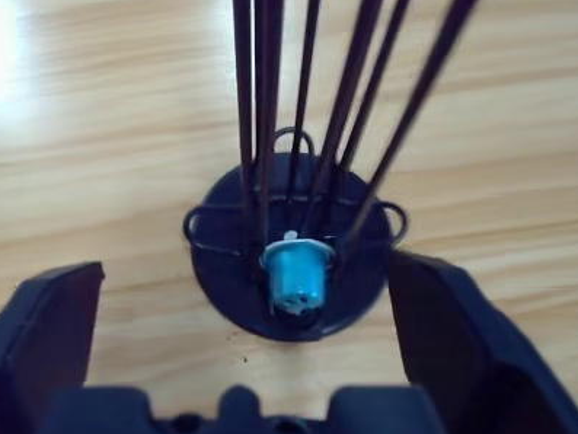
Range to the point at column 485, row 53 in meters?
0.318 m.
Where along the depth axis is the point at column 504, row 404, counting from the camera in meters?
0.078 m.
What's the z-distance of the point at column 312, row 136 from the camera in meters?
0.281 m.
